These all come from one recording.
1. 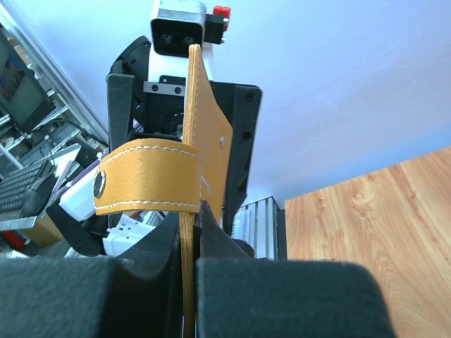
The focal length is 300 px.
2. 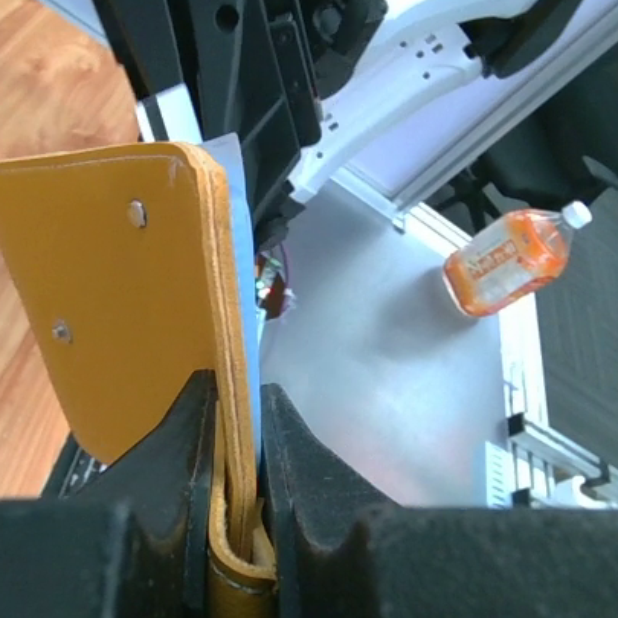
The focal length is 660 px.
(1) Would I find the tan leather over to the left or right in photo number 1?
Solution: Left
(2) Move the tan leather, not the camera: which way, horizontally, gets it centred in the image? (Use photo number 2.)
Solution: Right
